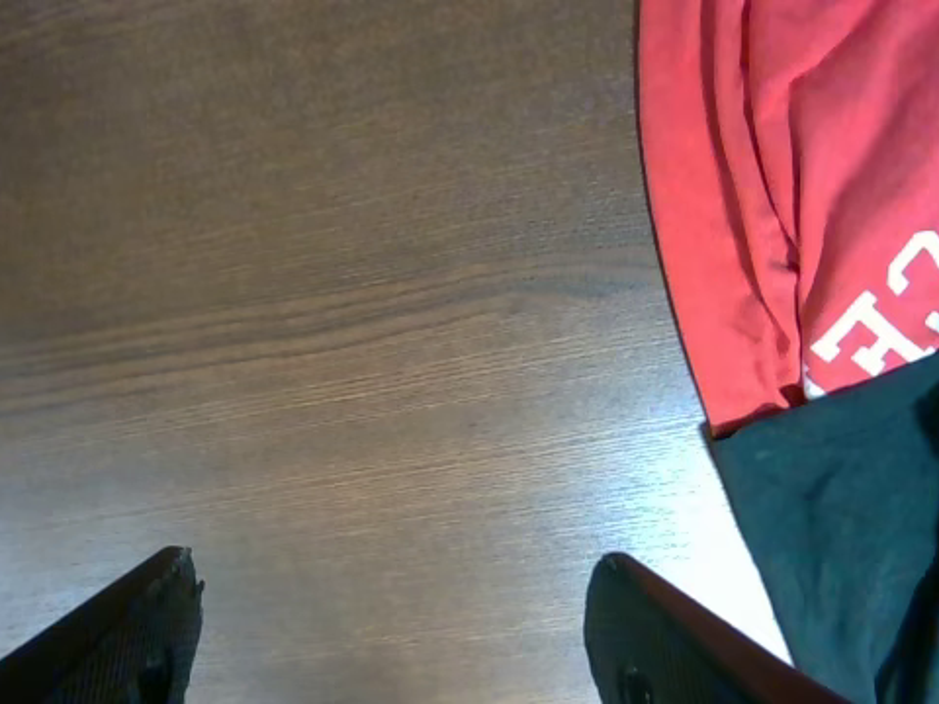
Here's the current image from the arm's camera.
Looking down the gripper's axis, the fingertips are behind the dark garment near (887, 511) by 18.3 cm.
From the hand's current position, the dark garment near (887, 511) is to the right.
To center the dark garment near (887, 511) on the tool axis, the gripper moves 24.7 cm to the right and 13.3 cm down.
